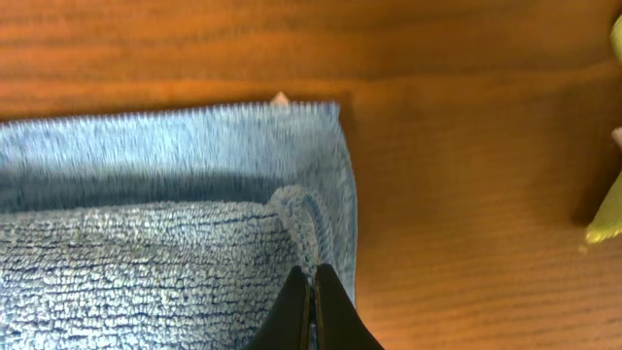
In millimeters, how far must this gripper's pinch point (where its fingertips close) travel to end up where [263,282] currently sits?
39

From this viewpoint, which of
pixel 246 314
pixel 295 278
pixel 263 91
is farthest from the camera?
pixel 263 91

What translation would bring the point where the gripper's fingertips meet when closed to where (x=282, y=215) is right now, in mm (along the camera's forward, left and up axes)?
(40, 11, 17)

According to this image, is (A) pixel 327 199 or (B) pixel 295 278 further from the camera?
(A) pixel 327 199

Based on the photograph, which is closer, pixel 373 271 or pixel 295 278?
pixel 295 278

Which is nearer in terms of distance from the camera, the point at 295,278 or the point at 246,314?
the point at 295,278

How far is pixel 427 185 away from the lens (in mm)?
145

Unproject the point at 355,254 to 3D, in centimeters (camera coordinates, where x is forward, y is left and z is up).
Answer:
(14.0, -2.1, -3.6)

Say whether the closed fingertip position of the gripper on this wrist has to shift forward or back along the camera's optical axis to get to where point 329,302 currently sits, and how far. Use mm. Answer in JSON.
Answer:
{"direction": "back", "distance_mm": 26}

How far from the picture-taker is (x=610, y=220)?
0.426 ft

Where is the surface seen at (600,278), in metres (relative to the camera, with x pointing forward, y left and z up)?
(0.140, -0.130, -0.047)

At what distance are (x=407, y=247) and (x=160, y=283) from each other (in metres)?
0.107

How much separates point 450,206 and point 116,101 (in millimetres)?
165

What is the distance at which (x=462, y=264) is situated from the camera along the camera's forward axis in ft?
0.462

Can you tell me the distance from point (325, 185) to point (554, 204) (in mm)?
106

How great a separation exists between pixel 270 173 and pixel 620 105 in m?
0.169

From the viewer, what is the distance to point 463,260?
14.1 cm

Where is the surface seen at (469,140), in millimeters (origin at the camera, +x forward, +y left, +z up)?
(147, -76, 16)

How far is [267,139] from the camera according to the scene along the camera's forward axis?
14.5 cm

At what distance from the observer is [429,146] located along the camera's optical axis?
147 mm

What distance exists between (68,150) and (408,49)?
6.58 inches

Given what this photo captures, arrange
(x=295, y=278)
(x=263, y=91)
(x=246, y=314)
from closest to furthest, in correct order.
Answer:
(x=295, y=278), (x=246, y=314), (x=263, y=91)

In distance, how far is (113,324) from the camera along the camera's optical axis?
0.127m

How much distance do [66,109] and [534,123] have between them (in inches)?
8.77

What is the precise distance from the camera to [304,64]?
152 millimetres

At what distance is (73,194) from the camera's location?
0.468 feet

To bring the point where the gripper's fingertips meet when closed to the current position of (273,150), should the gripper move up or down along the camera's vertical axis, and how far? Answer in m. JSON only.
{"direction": "up", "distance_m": 0.046}
